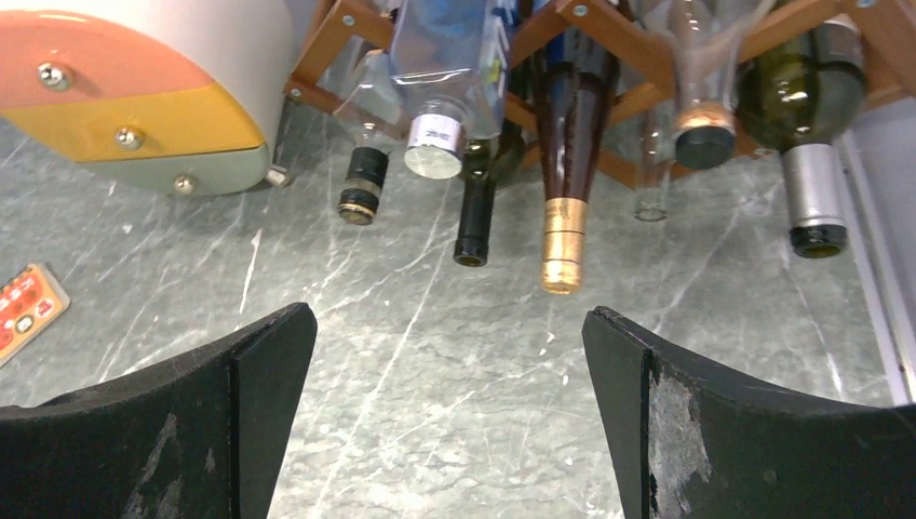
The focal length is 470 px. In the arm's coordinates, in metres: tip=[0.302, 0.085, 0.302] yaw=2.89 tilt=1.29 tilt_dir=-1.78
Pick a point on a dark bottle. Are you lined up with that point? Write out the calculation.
Dark bottle: at (574, 67)
Spot straight below the gripper: (510, 413)
Gap right in the image ≈ 0.065 m
Gap up in the image ≈ 0.225 m
Image right, in the arm's axes = (cos(yaw), sin(yaw)) = (cos(2.89), sin(2.89)) = (-0.969, 0.249)
Image up, in the arm's axes = (-sin(yaw), cos(yaw)) = (-0.249, -0.969)
Move = gap right × image right + gap up × image up = 0.065 × (-0.969, 0.249) + 0.225 × (-0.249, -0.969) = (-0.119, -0.202) m
Goal = tip + move = (0.302, 0.085) + (-0.119, -0.202) = (0.183, -0.117) m
Length of the move = √((-0.119)² + (-0.202)²) = 0.234 m
Lined up (within 0.02 m)? 0.234 ≥ 0.02, so no
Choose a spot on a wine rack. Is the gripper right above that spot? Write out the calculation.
Wine rack: at (886, 60)
Spot straight below the gripper: (510, 413)
Gap right in the image ≈ 0.252 m
Gap up in the image ≈ 0.188 m
Image right, in the arm's axes = (cos(yaw), sin(yaw)) = (cos(2.89), sin(2.89)) = (-0.969, 0.249)
Image up, in the arm's axes = (-sin(yaw), cos(yaw)) = (-0.249, -0.969)
Move = gap right × image right + gap up × image up = 0.252 × (-0.969, 0.249) + 0.188 × (-0.249, -0.969) = (-0.291, -0.119) m
Goal = tip + move = (0.302, 0.085) + (-0.291, -0.119) = (0.011, -0.034) m
Length of the move = √((-0.291)² + (-0.119)²) = 0.314 m
Lined up (within 0.02 m)? 0.314 ≥ 0.02, so no
